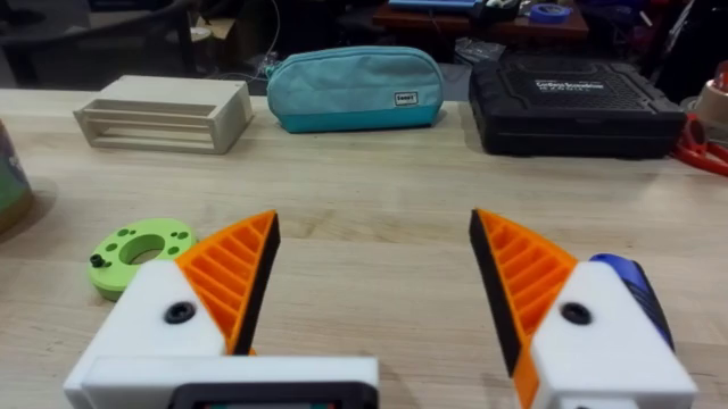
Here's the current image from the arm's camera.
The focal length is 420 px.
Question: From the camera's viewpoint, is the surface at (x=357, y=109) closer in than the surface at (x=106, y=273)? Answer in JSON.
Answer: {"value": false}

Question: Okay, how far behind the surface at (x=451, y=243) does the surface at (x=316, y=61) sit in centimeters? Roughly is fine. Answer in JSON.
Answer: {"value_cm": 14}

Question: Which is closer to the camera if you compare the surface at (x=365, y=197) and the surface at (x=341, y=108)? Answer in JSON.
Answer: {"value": "surface at (x=365, y=197)"}

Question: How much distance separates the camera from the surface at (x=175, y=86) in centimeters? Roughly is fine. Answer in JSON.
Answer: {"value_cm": 56}

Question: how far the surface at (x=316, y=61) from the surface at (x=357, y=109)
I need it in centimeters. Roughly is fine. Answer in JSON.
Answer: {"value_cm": 8}

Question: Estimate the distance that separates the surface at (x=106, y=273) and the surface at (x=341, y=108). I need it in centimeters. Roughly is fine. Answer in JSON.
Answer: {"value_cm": 33}

